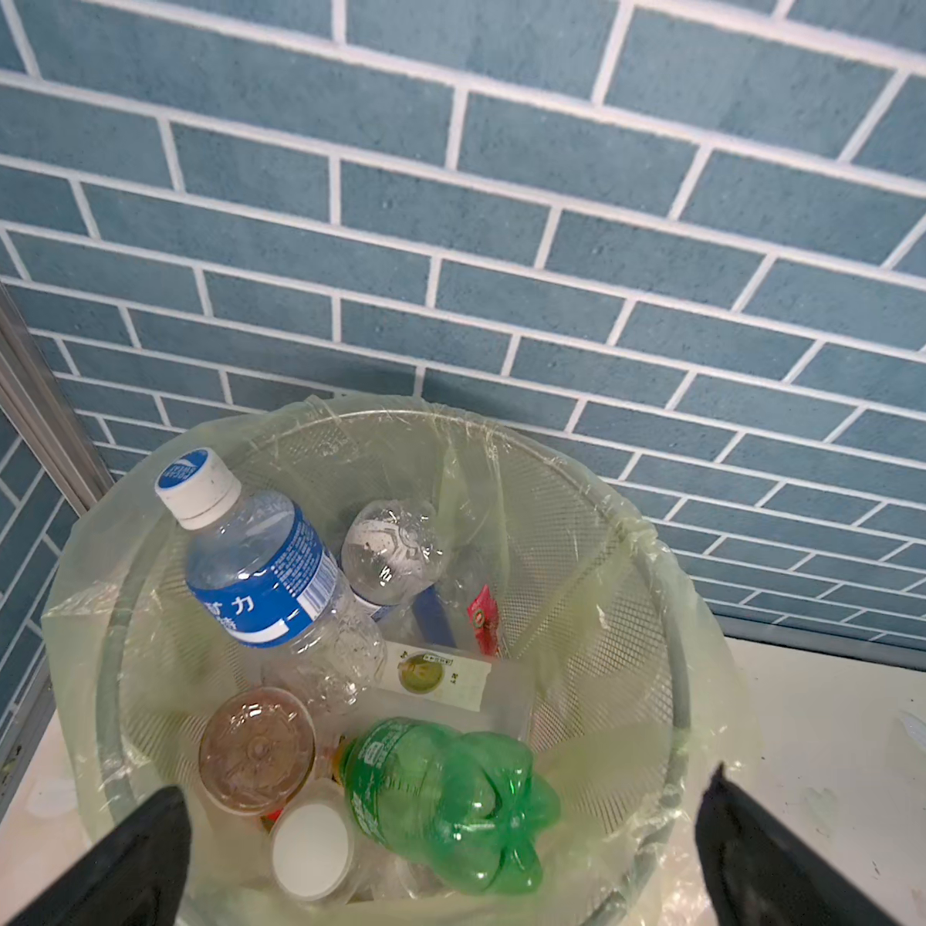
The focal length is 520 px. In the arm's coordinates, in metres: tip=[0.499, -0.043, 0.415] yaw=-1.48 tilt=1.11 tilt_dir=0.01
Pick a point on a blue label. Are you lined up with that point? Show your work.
Blue label: pixel (269, 577)
Where the gripper would land if it went straight down: (367, 877)
Gap right in the picture: about -0.059 m
Gap up in the picture: about 0.108 m
Picture right, in the arm's axes = (cos(yaw), sin(yaw)) = (cos(-1.48), sin(-1.48)) = (0.091, -0.996)
Picture up, in the arm's axes = (-sin(yaw), cos(yaw)) = (0.996, 0.091)
Move = gap right * picture right + gap up * picture up = -0.059 * (0.091, -0.996) + 0.108 * (0.996, 0.091) = (0.102, 0.069) m
Target = tip + move = (0.499, -0.043) + (0.102, 0.069) = (0.601, 0.026) m
Distance to move = sqrt(0.102^2 + 0.069^2) = 0.123 m
Lined up (within 0.02 m)? 0.123 >= 0.02, so no
